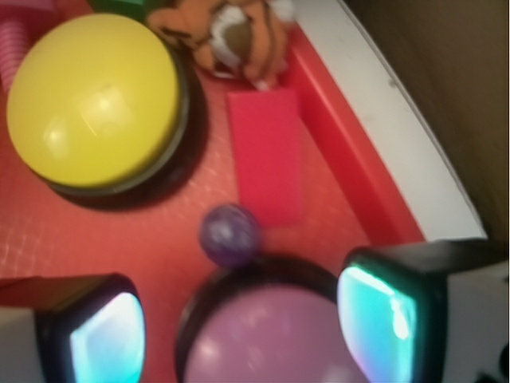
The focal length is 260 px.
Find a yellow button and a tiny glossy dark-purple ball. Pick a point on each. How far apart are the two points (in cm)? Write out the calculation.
Yellow button: at (92, 99), depth: about 9.2 cm
Tiny glossy dark-purple ball: at (229, 233), depth: about 10.2 cm
Difference in the image plane: about 7.0 cm
Depth difference = 10.2 - 9.2 = 1.0 cm
Distance = sqrt(difference in the image plane^2 + depth difference^2) = sqrt(7.0^2 + 1.0^2) = 7.1 cm
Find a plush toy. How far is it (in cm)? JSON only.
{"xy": [227, 33], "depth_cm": 10.2}
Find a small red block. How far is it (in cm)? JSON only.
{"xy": [263, 152], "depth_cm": 11.4}
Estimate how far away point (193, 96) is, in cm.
11.2
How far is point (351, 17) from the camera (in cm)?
14.2
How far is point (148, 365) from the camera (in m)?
0.120
